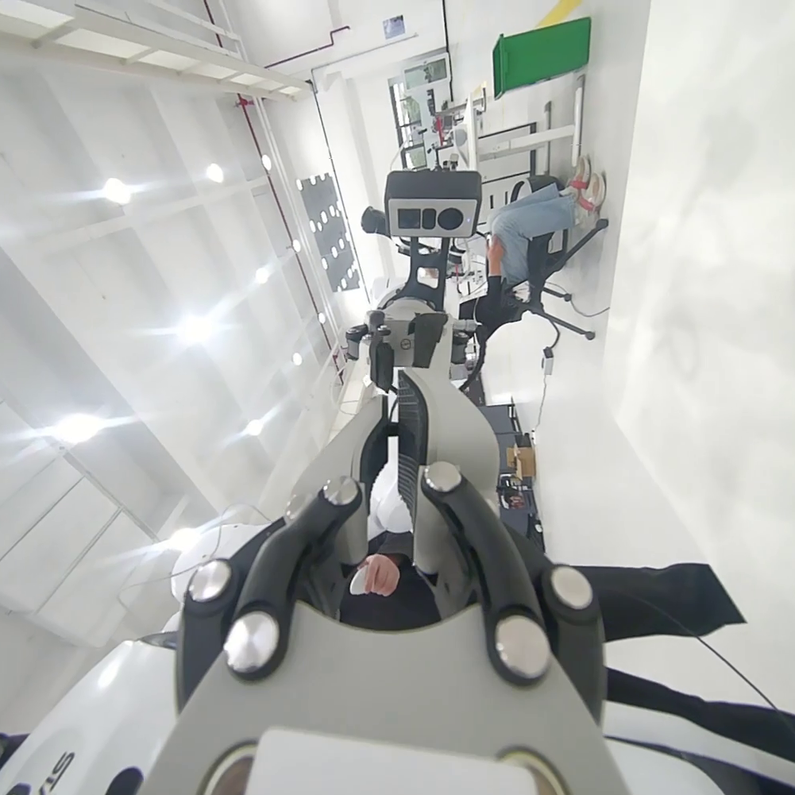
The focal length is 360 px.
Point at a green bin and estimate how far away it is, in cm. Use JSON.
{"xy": [534, 56], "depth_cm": 188.0}
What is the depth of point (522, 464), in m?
4.391
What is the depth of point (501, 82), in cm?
194.8
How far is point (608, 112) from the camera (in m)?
1.748
